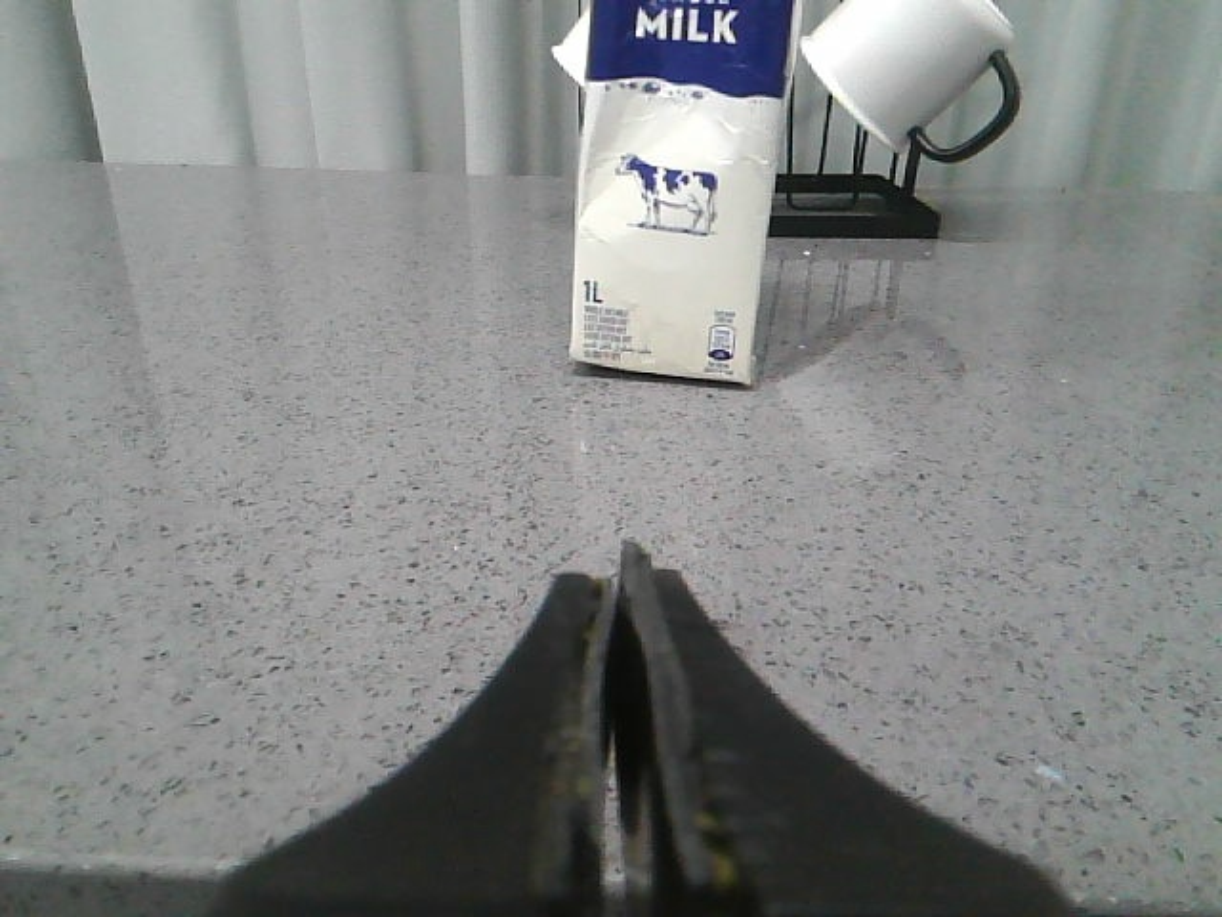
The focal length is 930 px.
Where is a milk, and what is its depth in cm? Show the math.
Location: (684, 75)
Edges: (580, 171), (771, 192)
Span in pixels = √((771 − 580)² + (192 − 171)²) = 192 px
Actual span ≈ 7.1 cm
Distance from the camera = focal length × actual span / span in pixels = 930 × 7.1 / 192 = 34.4 cm
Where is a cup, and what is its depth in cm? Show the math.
Location: (892, 58)
Edges: (821, 81), (1016, 81)
Span in pixels = 1016 − 821 = 195 px
Actual span ≈ 10.8 cm
Distance from the camera = focal length × actual span / span in pixels = 930 × 10.8 / 195 = 51.5 cm
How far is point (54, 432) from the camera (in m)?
0.33
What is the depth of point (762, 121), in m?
0.33
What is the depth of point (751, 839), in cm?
6.1
